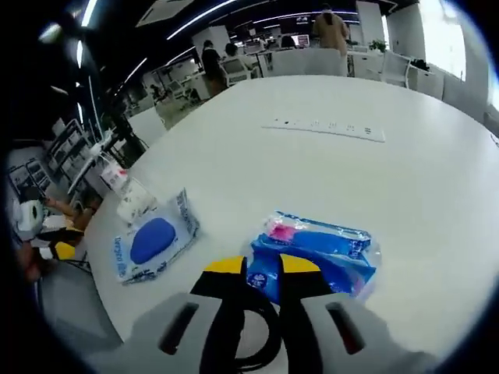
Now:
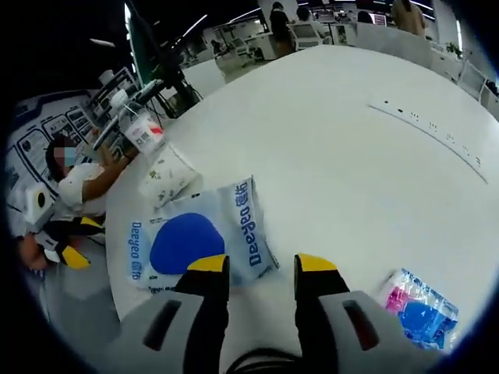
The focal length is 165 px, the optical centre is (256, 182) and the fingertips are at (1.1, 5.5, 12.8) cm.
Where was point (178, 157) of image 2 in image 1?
[141, 186]
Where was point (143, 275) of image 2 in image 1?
[127, 271]
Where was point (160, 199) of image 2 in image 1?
[132, 216]
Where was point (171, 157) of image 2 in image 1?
[137, 186]
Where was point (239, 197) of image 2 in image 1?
[179, 201]
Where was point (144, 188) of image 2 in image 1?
[121, 210]
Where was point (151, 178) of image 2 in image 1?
[125, 202]
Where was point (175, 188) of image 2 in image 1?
[141, 208]
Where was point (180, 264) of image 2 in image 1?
[150, 252]
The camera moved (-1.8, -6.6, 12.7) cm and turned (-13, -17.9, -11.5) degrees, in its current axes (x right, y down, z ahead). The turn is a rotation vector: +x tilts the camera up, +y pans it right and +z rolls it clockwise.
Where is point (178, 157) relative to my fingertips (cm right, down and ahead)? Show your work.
In image 1: (141, 186)
Lens distortion: too large to triangulate
Depth by eye ≈ 20.2 cm
Right of the camera ≈ -10.5 cm
Down from the camera ≈ -3.4 cm
Offset = (right, down, depth) - fingertips = (-10.5, -3.4, 20.2) - (1.1, 5.5, 12.8) = (-11.6, -8.9, 7.4) cm
Between the fingers? no
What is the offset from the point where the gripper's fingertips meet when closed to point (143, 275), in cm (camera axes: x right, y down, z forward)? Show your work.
In image 1: (127, 271)
Lens distortion: too large to triangulate
Depth by eye ≈ 15.2 cm
Right of the camera ≈ -14.9 cm
Down from the camera ≈ 12.2 cm
Offset = (right, down, depth) - fingertips = (-14.9, 12.2, 15.2) - (1.1, 5.5, 12.8) = (-16.0, 6.7, 2.4) cm
Between the fingers? no
